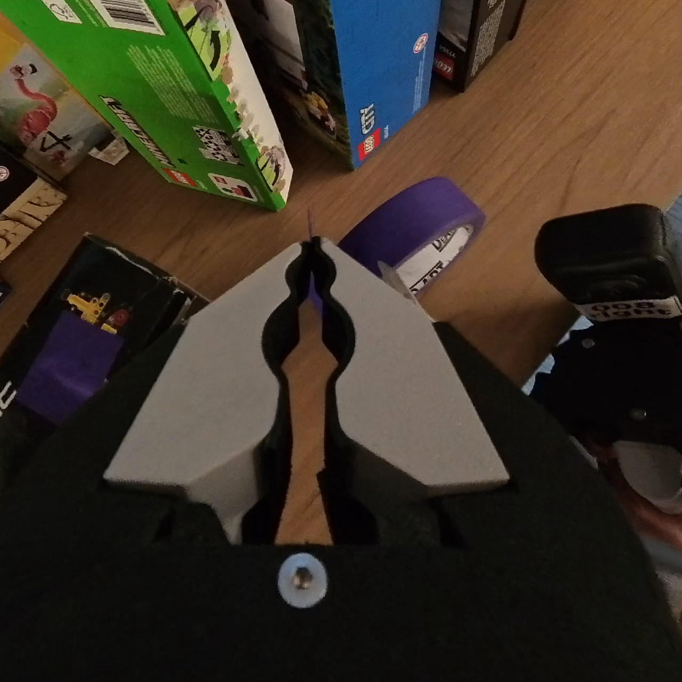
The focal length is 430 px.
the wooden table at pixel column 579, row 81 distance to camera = 280 mm
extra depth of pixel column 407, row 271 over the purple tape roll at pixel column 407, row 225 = 48 mm
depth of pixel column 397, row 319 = 98 mm
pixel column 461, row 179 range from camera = 279 mm
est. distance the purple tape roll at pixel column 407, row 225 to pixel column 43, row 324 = 136 mm
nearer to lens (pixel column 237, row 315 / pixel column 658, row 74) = Pixel column 237, row 315
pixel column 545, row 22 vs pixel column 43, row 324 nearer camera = Pixel column 43, row 324
